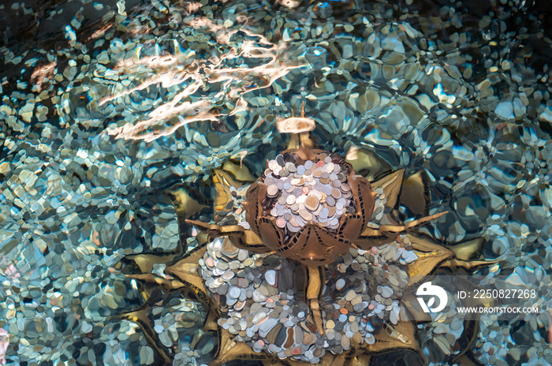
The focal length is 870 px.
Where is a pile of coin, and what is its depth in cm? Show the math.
Location: (307, 192)
Opposite edges: (266, 186), (353, 201)
Apparent size = √((353 - 266)² + (201 - 186)²) = 88 px
Actual size ≈ 15.1 cm
Distance from the camera = focal length × actual size / apparent size = 870 × 15.1 / 88 = 149.3 cm
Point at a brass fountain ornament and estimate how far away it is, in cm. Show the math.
Location: (308, 211)
Opposite edges: (268, 163), (346, 251)
Apparent size = √((346 - 268)² + (251 - 163)²) = 118 px
Actual size ≈ 20.5 cm
Distance from the camera = focal length × actual size / apparent size = 870 × 20.5 / 118 = 151.1 cm
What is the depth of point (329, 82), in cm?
198.5
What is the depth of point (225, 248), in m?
1.792
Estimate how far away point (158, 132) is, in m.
1.969
